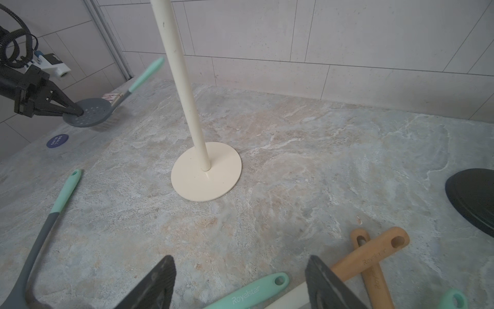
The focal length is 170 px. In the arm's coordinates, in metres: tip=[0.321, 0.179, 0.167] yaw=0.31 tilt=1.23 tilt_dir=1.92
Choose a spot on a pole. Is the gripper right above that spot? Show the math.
Pole: at (167, 23)
Spot straight below the gripper: (253, 305)
Error right in the picture ≈ -0.069 m
Error up in the picture ≈ 0.189 m
Picture right, in the arm's axes = (cos(yaw), sin(yaw)) = (cos(0.31), sin(0.31)) = (0.952, 0.305)
Picture up, in the arm's axes = (-sin(yaw), cos(yaw)) = (-0.305, 0.952)
Move = error right × picture right + error up × picture up = -0.069 × (0.952, 0.305) + 0.189 × (-0.305, 0.952) = (-0.123, 0.159) m
Goal = tip + move = (0.321, 0.179) + (-0.123, 0.159) = (0.198, 0.338) m
Distance to move = √((-0.123)² + 0.159²) = 0.201 m
Lined up (within 0.02 m)? 0.201 ≥ 0.02, so no
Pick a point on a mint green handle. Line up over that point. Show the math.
Mint green handle: at (71, 182)
Spot straight below the gripper: (253, 305)
Error right in the picture ≈ -0.366 m
Error up in the picture ≈ 0.186 m
Picture right, in the arm's axes = (cos(yaw), sin(yaw)) = (cos(0.31), sin(0.31)) = (0.952, 0.305)
Picture up, in the arm's axes = (-sin(yaw), cos(yaw)) = (-0.305, 0.952)
Move = error right × picture right + error up × picture up = -0.366 × (0.952, 0.305) + 0.186 × (-0.305, 0.952) = (-0.405, 0.065) m
Goal = tip + move = (0.321, 0.179) + (-0.405, 0.065) = (-0.084, 0.244) m
Distance to move = √((-0.405)² + 0.065²) = 0.410 m
Lined up to begin with (within 0.02 m)? 0.410 ≥ 0.02, so no
